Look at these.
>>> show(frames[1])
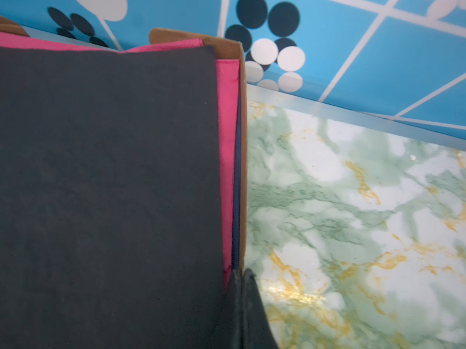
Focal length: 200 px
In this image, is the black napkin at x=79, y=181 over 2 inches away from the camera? Yes
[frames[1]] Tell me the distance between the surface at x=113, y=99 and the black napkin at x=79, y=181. Roughly 1.6 inches
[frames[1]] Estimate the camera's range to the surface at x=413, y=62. Roughly 6.7 inches
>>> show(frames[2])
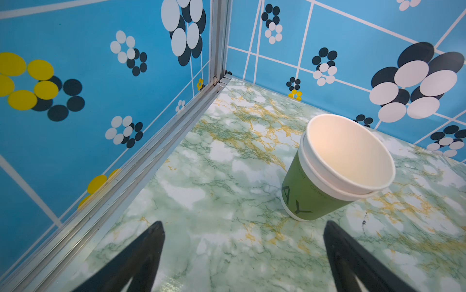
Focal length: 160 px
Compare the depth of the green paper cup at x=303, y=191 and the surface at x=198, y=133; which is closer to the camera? The green paper cup at x=303, y=191
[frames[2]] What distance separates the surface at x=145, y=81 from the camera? Roughly 10.7 inches
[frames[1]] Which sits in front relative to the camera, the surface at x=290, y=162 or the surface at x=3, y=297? The surface at x=3, y=297
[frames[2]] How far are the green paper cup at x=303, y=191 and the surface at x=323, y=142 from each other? Roughly 2.5 inches
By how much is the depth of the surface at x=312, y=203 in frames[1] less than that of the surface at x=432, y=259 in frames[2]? 2.9 inches
